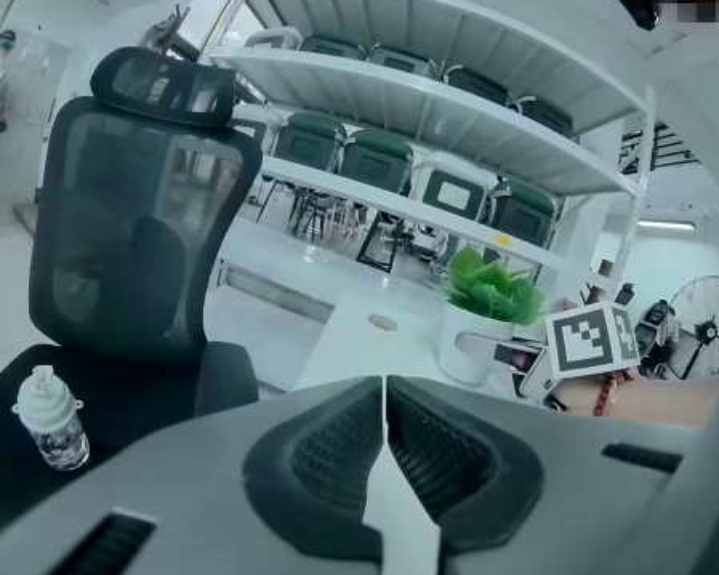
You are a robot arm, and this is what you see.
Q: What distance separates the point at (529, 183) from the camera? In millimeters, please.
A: 1164 mm
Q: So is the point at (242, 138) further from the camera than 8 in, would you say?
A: yes
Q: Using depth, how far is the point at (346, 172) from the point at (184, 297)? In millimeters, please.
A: 714 mm
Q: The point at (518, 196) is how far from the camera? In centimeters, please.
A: 80 cm
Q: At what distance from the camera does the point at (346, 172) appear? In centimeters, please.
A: 89 cm
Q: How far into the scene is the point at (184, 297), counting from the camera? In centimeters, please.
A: 49 cm
